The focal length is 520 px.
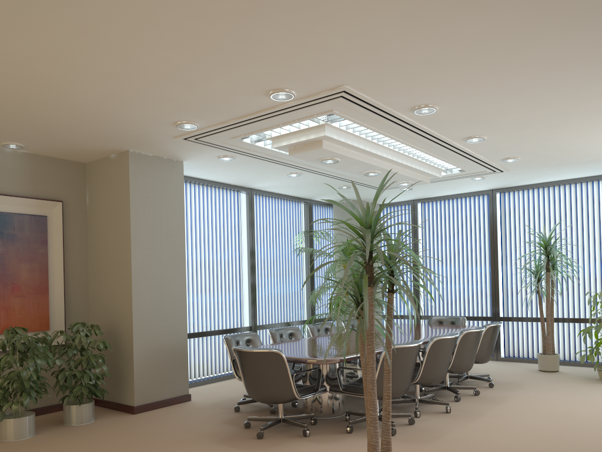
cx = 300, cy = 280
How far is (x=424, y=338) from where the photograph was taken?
20.7 feet

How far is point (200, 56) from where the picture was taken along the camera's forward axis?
3.61 m

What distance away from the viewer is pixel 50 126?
16.7 feet

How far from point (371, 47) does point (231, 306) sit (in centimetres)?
536

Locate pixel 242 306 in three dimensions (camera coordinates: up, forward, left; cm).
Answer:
(-41, 846, 95)

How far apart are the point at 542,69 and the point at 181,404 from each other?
517 centimetres

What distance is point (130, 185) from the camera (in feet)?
19.6

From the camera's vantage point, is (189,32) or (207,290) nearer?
(189,32)

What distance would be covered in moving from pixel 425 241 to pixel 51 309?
22.4 feet

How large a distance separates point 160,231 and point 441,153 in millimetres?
3630

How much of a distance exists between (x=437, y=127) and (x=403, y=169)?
1.46 metres

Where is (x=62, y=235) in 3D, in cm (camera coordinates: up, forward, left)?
(55, 623, 286)

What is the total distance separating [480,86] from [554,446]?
3100 mm

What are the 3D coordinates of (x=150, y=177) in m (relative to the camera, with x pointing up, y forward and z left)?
(1.24, 6.20, 1.80)

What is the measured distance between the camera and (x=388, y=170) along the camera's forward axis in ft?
21.6

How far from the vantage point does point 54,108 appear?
15.0 feet

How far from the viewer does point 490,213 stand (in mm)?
9234

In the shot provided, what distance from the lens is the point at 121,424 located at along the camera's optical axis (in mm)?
5507

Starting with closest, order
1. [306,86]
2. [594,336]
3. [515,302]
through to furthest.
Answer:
[306,86] < [594,336] < [515,302]

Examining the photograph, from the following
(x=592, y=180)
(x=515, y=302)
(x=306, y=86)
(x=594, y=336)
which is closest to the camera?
(x=306, y=86)

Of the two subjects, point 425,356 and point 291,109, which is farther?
point 425,356

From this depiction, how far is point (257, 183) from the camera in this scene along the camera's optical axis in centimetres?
812

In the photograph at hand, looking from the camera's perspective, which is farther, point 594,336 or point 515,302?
point 515,302
